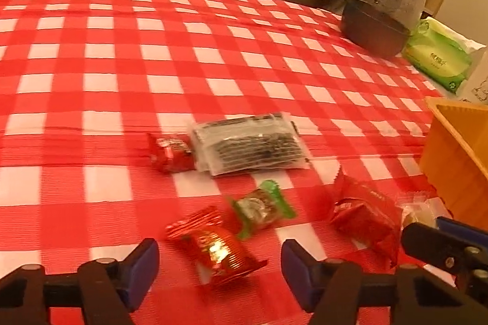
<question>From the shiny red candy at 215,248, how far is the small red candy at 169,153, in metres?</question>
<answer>0.065</answer>
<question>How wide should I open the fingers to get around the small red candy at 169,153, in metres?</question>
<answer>0.026</answer>
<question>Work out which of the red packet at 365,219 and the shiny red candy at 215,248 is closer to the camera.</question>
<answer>shiny red candy</answer>
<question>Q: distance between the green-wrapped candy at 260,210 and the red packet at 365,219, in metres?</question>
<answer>0.069</answer>
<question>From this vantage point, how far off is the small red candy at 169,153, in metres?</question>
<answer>0.197</answer>
